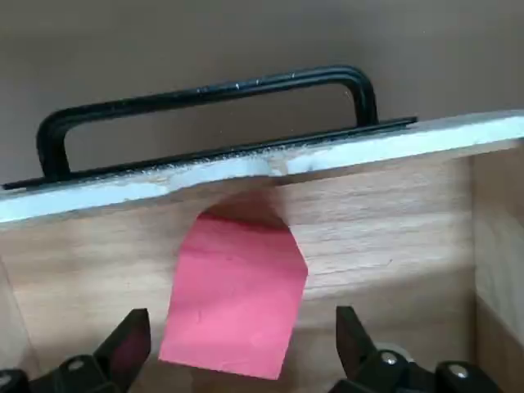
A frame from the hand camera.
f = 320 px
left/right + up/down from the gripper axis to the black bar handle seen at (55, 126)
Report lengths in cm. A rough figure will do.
9cm to the left; 9cm up.
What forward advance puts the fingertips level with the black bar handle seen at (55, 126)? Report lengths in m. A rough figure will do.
0.01m.
